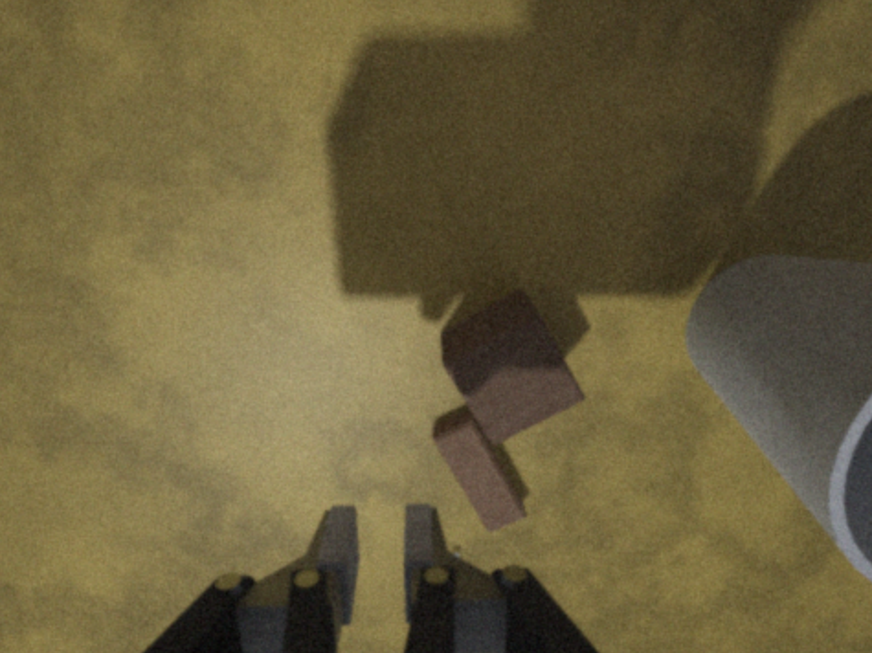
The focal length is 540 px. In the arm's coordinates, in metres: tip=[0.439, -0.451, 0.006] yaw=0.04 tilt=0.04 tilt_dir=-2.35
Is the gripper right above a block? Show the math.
Block: at (478, 470)
Where the gripper would land: (400, 387)
Gap right in the image ≈ 0.031 m
Gap up in the image ≈ -0.031 m
Image right, in the arm's axes = (cos(yaw), sin(yaw)) = (cos(0.04), sin(0.04)) = (0.999, 0.040)
Image up, in the arm's axes = (-sin(yaw), cos(yaw)) = (-0.040, 0.999)
Move = gap right × image right + gap up × image up = 0.031 × (0.999, 0.040) + (-0.031) × (-0.040, 0.999) = (0.032, -0.030) m
Target = tip + move = (0.439, -0.451) + (0.032, -0.030) = (0.471, -0.481) m
Length of the move = √(0.032² + (-0.030)²) = 0.044 m
Lined up (within 0.02 m)? 0.044 ≥ 0.02, so no
